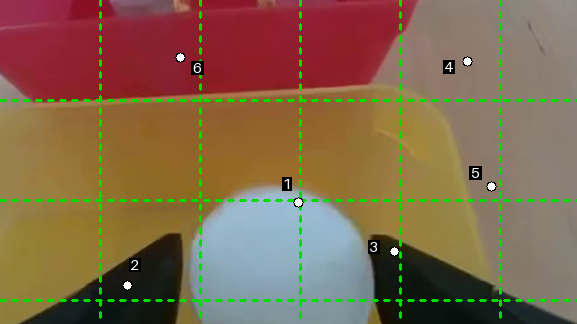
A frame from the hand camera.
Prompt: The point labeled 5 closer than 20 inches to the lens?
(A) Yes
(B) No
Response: A

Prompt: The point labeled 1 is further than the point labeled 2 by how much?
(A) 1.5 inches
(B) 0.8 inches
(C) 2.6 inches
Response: A

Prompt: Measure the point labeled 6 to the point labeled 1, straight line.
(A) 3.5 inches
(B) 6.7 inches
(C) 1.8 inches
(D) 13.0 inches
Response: A

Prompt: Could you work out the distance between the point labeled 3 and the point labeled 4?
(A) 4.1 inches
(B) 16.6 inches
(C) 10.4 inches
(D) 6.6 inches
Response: D

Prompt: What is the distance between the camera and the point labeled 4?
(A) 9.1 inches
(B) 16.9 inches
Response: A

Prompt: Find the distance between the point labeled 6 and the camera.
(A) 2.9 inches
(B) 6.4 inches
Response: B

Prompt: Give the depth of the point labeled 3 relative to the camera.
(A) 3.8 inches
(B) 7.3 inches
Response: A

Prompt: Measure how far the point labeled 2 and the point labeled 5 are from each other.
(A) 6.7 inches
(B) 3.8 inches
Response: A

